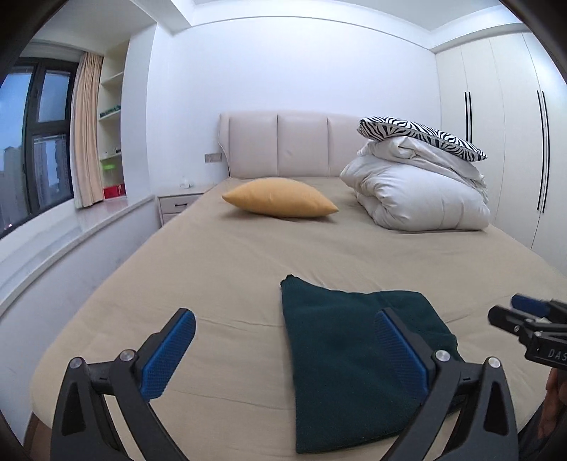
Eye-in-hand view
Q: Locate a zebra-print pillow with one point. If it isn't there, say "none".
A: (x=418, y=136)
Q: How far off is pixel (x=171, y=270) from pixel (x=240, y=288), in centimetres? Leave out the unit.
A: 19.1
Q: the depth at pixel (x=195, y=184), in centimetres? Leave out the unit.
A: 197.2
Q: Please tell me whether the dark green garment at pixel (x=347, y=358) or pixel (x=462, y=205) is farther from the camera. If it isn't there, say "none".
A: pixel (x=462, y=205)
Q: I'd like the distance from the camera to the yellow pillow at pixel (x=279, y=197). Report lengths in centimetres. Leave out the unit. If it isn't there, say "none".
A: 77.1
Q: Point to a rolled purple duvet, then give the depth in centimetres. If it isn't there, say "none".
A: none
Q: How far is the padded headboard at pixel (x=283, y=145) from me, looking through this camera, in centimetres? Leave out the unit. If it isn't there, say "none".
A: 170.4
